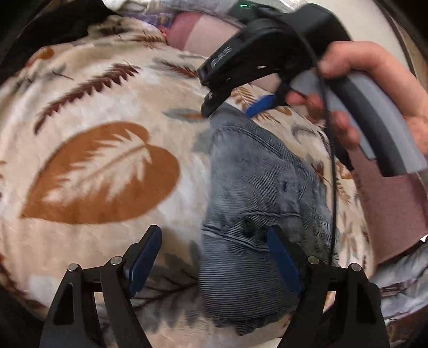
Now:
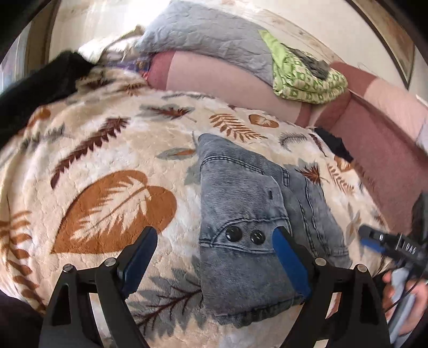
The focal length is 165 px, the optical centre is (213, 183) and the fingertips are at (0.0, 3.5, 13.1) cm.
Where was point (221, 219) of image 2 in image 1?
[237, 206]
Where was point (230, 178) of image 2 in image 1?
[248, 156]
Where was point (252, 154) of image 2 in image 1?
[271, 134]
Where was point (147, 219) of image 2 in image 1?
[142, 186]
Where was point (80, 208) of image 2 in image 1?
[61, 161]
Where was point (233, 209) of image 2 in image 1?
[250, 196]
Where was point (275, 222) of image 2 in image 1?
[286, 219]
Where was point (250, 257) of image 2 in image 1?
[257, 256]
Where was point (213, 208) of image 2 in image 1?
[227, 190]
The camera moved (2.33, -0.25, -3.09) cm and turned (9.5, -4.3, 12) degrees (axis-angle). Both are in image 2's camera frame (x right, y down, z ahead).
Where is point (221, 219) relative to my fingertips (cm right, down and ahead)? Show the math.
Match in image 1: (237, 206)
Lens distortion: small
Corrected for the turn = (237, 206) rotated by (-9.5, 4.3, -12) degrees = (258, 228)
Disparity in x = 258 - 221 = 37 px
Pixels from centre = 258 - 213 = 45 px
Depth = (focal length * move right - pixels from centre * move ahead) / disparity = (165 * 2.33 - 45 * (-3.09)) / 37 = (384.45 - (-139.05)) / 37 = 523.5 / 37 = 14.1 cm
Right of the camera = (x - centre x) * depth / focal length = (221 - 213) * 14.1 / 165 = 0.7 cm
Down from the camera = (y - centre y) * depth / focal length = (219 - 183) * 14.1 / 165 = 3.1 cm
Offset = (right, down, depth) - fingertips = (0.7, 3.1, 14.1) - (0.0, 3.5, 13.1) = (0.7, -0.4, 1.0) cm
Is that point where the fingertips would close? maybe
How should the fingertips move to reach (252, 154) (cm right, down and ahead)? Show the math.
Match in image 1: (271, 134)
Lens distortion: too large to triangulate
Estimated depth ~ 20.9 cm
Right of the camera ~ 5.1 cm
Down from the camera ~ -3.9 cm
Offset = (right, down, depth) - fingertips = (5.1, -3.9, 20.9) - (0.0, 3.5, 13.1) = (5.1, -7.4, 7.8) cm
Is that point where the fingertips would close? no
